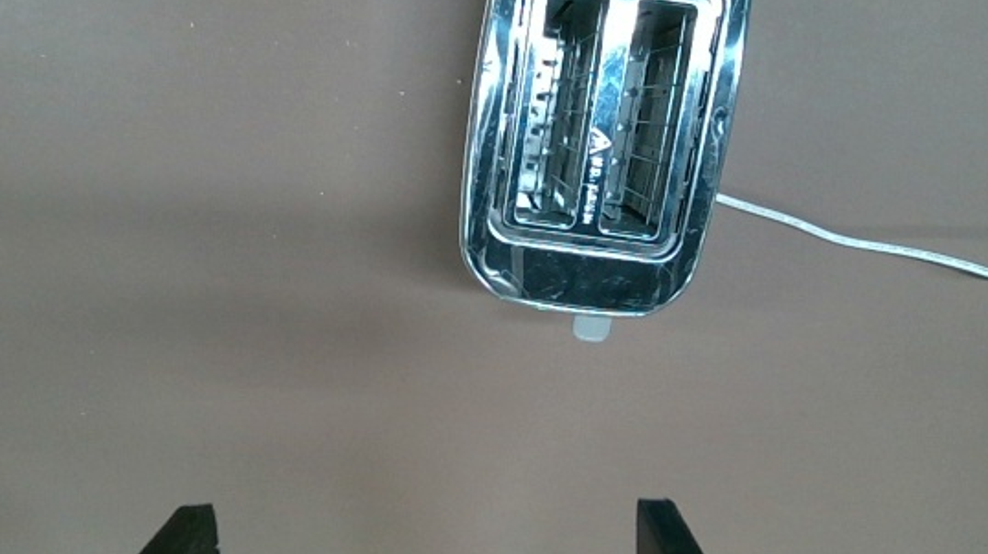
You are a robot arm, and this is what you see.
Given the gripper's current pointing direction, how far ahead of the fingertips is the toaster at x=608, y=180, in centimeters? 27.8cm
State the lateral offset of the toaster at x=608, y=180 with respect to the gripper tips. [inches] right: 3.7in
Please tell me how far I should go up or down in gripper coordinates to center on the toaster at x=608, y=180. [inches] up: 2.9in
